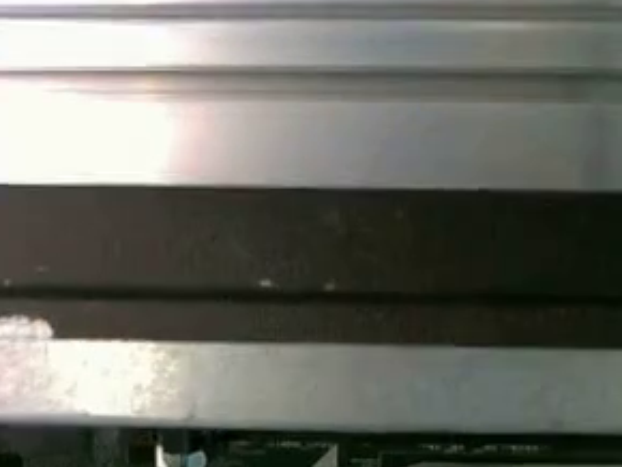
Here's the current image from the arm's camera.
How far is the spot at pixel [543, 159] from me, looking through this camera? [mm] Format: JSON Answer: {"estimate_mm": 241}
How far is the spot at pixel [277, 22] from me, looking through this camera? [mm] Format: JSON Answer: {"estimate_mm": 251}
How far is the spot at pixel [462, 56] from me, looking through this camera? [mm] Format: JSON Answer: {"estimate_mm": 244}
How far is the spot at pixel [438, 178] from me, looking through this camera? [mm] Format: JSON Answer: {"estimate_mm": 246}
